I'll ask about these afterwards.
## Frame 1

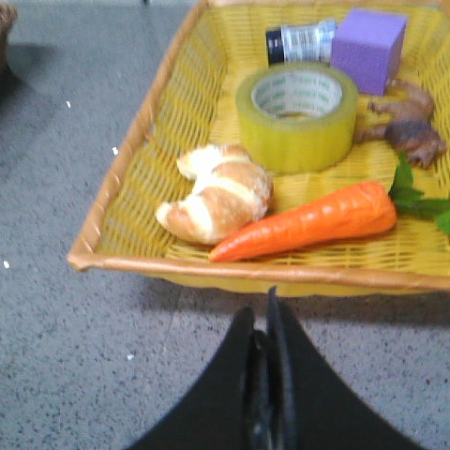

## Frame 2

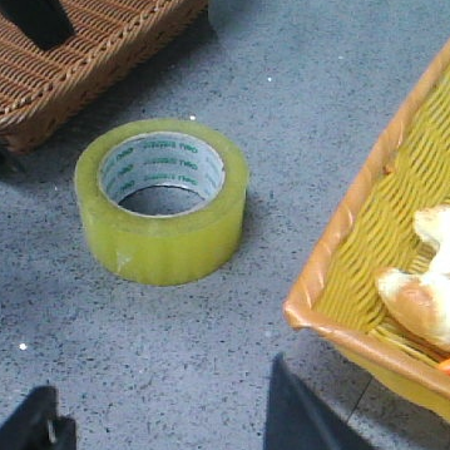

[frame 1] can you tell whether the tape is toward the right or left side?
Right
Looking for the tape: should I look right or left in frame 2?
Left
